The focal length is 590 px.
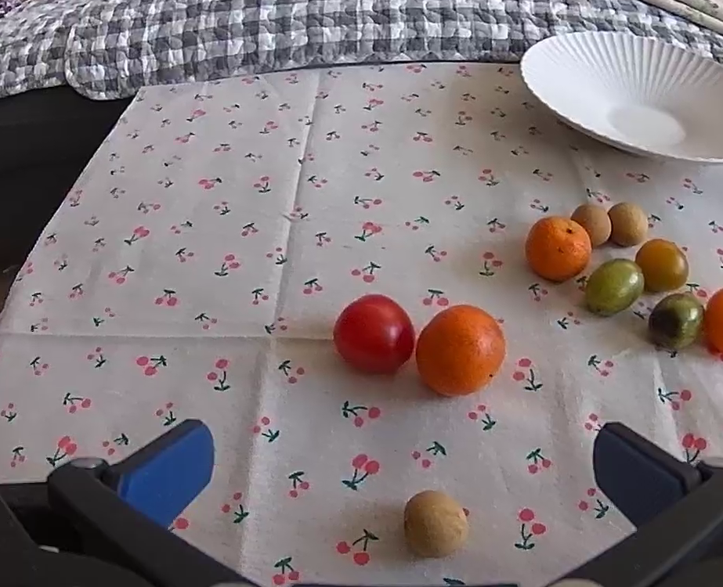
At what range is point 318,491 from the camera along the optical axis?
24.9 centimetres

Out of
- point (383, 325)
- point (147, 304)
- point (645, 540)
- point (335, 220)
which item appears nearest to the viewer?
point (645, 540)

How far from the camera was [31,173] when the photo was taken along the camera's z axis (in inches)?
24.30

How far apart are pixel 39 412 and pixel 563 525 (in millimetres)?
273

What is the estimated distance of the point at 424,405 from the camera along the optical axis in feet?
0.898

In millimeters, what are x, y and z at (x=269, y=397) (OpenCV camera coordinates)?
(-45, 51, 282)

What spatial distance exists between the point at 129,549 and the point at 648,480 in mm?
95

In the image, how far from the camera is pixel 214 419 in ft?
0.910

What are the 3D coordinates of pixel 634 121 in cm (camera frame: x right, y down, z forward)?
(22.3, -14.2, 42.8)

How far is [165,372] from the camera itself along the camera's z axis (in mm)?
299

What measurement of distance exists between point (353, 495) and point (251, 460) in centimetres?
5.1

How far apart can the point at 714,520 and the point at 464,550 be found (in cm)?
17.1

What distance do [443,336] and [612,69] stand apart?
35.2cm

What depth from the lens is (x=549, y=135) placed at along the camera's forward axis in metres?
0.420

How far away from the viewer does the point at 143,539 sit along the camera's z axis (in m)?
0.072

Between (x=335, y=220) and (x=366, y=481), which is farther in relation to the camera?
(x=335, y=220)

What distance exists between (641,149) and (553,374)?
168 mm

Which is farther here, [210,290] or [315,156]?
[315,156]

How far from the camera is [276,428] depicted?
271 mm

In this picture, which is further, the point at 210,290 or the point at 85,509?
the point at 210,290

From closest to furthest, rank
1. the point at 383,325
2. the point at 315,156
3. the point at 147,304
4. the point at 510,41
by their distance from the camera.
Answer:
the point at 383,325, the point at 147,304, the point at 315,156, the point at 510,41

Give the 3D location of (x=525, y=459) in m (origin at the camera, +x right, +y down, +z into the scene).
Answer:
(0.073, 0.075, 0.249)

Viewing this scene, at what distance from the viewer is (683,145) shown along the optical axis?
39.9cm
